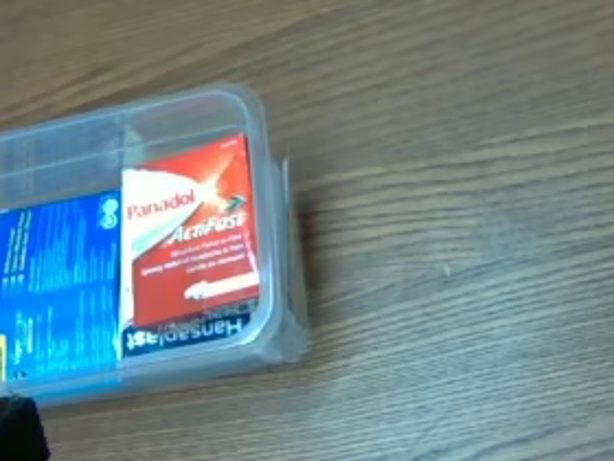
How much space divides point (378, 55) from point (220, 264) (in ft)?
0.612

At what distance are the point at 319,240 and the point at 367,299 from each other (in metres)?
0.047

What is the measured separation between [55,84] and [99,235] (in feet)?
0.513

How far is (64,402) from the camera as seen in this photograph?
434 mm

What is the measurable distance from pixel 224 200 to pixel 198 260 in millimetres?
32

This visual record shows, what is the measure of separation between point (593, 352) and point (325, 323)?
14.5 cm

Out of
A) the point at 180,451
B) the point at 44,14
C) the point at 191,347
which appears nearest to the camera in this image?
the point at 191,347

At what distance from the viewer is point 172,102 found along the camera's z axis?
0.360 metres

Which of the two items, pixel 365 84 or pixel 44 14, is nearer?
pixel 365 84

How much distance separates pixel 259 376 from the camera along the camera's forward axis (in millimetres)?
407

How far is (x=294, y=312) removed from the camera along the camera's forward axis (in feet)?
1.227

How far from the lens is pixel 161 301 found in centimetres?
35.6

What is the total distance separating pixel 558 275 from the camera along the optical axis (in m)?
0.378

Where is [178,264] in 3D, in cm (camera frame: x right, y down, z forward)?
(-6.2, 1.6, 35.8)

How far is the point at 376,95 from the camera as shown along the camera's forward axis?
44.4cm

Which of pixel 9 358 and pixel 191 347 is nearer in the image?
pixel 191 347

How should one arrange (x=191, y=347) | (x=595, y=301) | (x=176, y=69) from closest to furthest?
1. (x=191, y=347)
2. (x=595, y=301)
3. (x=176, y=69)

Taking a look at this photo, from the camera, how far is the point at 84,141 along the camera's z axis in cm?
38.5

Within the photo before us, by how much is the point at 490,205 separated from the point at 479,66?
0.304ft

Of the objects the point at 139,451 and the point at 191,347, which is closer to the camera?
the point at 191,347

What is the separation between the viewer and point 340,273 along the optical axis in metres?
0.414

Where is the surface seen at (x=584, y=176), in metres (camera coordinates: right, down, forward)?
(0.158, -0.030, 0.391)

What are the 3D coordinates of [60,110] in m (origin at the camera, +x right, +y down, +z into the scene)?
(-0.172, -0.085, 0.510)
